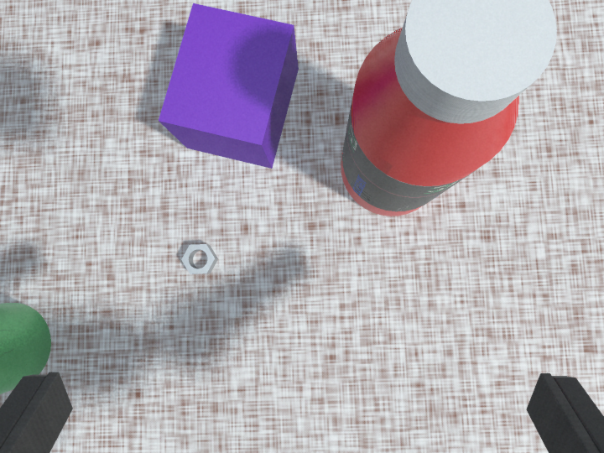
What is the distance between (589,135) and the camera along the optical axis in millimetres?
197

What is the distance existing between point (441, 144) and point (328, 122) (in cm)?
10.1

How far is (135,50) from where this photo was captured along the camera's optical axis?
211 millimetres

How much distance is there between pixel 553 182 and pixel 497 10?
0.432ft

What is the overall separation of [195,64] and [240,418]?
14.8cm

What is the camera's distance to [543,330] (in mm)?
189

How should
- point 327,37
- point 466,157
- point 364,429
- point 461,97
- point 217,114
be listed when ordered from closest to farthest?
point 461,97 < point 466,157 < point 217,114 < point 364,429 < point 327,37

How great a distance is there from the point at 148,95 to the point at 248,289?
10.4 cm

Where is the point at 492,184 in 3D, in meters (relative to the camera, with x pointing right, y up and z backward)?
(0.085, 0.019, -0.197)

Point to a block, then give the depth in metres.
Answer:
(231, 85), 0.168 metres

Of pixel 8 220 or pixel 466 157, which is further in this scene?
pixel 8 220

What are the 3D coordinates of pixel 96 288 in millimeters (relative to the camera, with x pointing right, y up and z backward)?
(-93, -28, -199)

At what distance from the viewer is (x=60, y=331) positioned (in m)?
0.197

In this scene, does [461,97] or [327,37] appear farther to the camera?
[327,37]

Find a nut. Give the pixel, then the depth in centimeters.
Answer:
[190,257], 19.4 centimeters

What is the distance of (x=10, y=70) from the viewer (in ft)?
0.697

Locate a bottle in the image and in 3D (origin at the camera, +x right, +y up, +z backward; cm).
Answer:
[440, 97], at (2.9, 2.6, -9.0)

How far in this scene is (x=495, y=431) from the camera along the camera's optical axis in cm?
18.5

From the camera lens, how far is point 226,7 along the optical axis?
21.1cm

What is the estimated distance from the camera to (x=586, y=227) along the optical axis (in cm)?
19.3
